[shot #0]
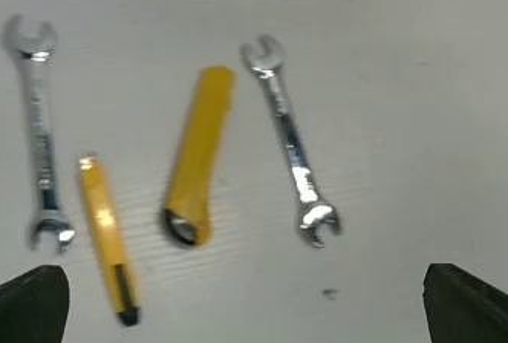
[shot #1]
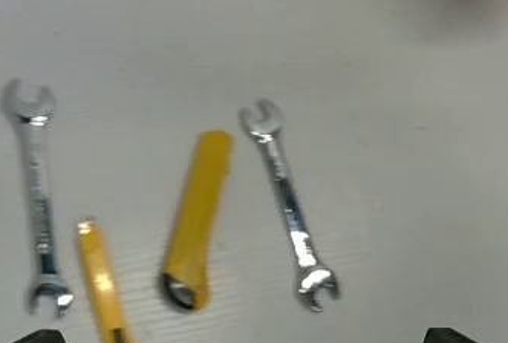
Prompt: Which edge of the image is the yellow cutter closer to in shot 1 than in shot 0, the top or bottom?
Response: Bottom.

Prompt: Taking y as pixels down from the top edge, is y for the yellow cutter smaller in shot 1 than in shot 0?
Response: No.

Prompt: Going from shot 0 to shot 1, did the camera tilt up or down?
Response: Up.

